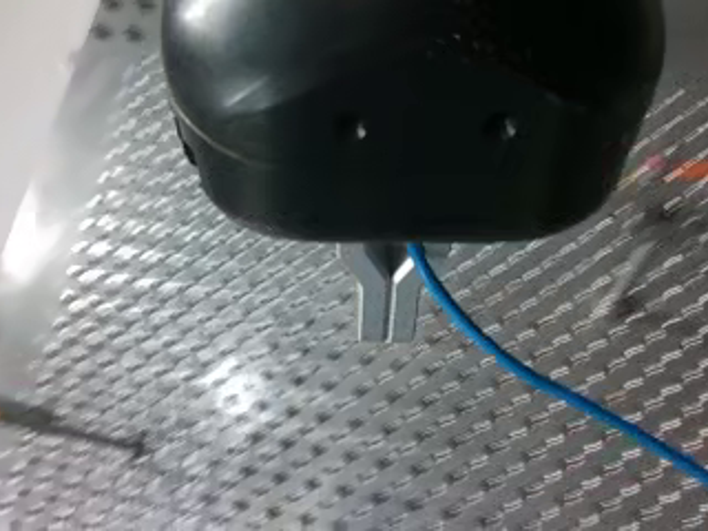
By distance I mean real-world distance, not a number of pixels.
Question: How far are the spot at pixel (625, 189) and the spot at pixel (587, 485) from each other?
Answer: 18.4 centimetres.

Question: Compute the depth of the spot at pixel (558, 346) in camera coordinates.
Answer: 40.0 centimetres.

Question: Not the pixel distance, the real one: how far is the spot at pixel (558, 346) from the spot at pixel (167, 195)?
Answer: 28.3 centimetres.

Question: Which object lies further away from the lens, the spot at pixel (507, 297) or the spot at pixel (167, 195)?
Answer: The spot at pixel (167, 195).

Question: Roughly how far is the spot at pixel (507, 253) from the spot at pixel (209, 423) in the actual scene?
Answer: 21.4 centimetres.

